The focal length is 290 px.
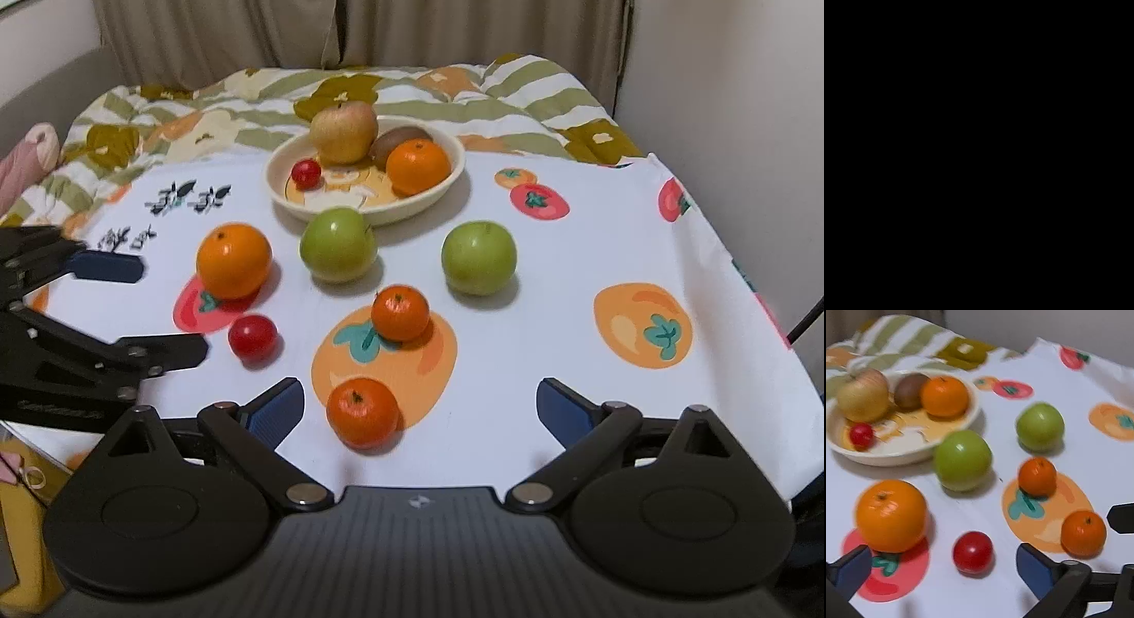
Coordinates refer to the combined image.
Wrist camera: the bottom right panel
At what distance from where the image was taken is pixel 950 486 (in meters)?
0.25

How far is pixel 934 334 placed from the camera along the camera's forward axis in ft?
3.38

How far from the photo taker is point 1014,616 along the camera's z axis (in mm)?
184

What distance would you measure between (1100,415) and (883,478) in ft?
0.97

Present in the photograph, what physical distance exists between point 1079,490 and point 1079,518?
0.215 ft

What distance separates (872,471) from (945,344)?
83.8cm

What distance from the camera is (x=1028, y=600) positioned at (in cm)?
19.3

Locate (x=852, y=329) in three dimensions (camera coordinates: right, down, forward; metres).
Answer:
(-0.601, -0.674, 1.195)

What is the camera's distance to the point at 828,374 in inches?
30.75

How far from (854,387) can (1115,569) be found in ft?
1.10

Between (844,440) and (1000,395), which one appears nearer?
(844,440)

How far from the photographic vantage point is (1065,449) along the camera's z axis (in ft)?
1.05

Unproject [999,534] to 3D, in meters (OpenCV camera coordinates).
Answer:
(0.017, 0.059, 0.238)

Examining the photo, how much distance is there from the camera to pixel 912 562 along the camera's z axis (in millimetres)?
216

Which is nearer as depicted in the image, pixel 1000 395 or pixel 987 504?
pixel 987 504

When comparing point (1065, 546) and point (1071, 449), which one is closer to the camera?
point (1065, 546)

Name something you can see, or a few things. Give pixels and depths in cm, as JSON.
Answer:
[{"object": "red fruit", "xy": [972, 553], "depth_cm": 19.8}]

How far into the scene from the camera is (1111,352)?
2.690ft
